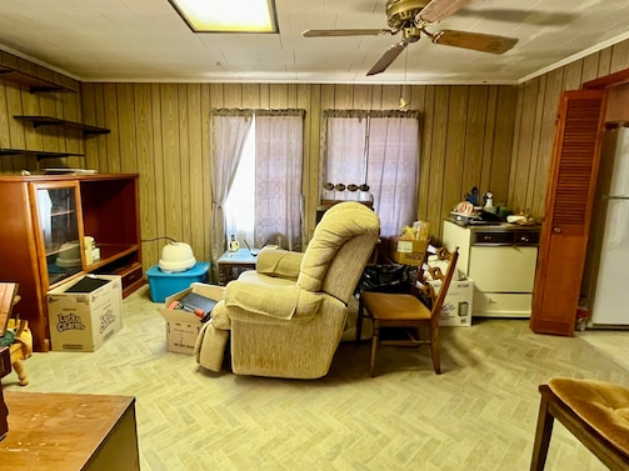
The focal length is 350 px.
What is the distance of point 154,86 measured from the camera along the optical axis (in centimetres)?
357

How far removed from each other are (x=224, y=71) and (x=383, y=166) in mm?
1898

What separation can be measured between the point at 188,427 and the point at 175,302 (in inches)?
38.1

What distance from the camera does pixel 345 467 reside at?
164cm

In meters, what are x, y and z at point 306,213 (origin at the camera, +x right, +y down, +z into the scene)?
(-0.10, -0.26, 3.86)

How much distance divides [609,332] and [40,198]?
4.61 m

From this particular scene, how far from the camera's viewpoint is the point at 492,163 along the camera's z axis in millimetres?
3850

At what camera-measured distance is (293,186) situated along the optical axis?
147 inches

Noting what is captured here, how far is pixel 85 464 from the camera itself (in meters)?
0.71

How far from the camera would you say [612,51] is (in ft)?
8.40

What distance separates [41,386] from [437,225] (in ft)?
12.2

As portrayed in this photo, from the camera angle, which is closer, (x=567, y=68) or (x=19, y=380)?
(x=19, y=380)

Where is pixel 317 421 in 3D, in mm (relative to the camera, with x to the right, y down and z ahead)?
(6, 997, 1911)

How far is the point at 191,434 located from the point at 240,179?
2.57 meters

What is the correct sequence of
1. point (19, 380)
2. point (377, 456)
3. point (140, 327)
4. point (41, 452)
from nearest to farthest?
point (41, 452) → point (377, 456) → point (19, 380) → point (140, 327)

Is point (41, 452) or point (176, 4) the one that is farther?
point (176, 4)

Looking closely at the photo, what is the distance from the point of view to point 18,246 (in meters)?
2.24

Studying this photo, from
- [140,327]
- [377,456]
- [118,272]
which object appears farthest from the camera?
[118,272]

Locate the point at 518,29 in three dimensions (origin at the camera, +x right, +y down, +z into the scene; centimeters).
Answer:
(137, -140, 237)

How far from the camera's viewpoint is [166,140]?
3671mm

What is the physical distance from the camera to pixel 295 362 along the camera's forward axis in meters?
2.14

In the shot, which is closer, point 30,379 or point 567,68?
point 30,379

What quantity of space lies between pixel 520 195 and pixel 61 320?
4.25m
